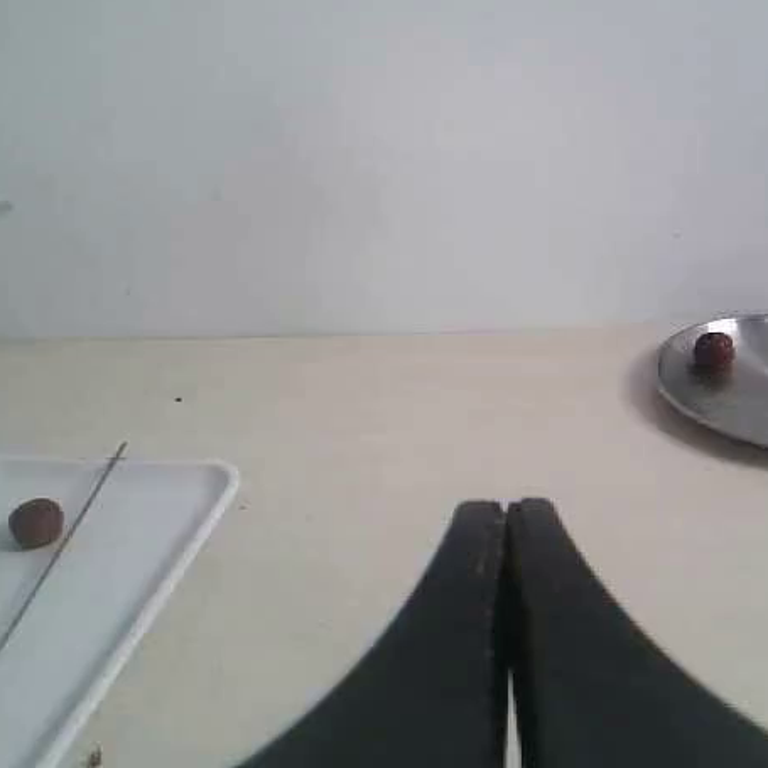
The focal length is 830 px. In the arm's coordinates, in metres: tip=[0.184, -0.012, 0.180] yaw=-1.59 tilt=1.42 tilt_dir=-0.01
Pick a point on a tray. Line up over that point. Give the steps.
Tray: pixel (159, 517)
Going straight down, the gripper lands: below the image
Error right in the image ≈ -0.195 m
Error up in the image ≈ 0.284 m
Image right, in the arm's axes = (cos(yaw), sin(yaw)) = (cos(-1.59), sin(-1.59)) = (-0.019, -1.000)
Image up, in the arm's axes = (-sin(yaw), cos(yaw)) = (1.000, -0.019)
Move = error right * image right + error up * image up = -0.195 * (-0.019, -1.000) + 0.284 * (1.000, -0.019) = (0.288, 0.190) m
New position = tip + move = (0.184, -0.012) + (0.288, 0.190) = (0.472, 0.178) m
Distance to move = sqrt(0.288^2 + 0.190^2) = 0.345 m
Already lined up (within 0.02 m)? 0.345 >= 0.02, so no
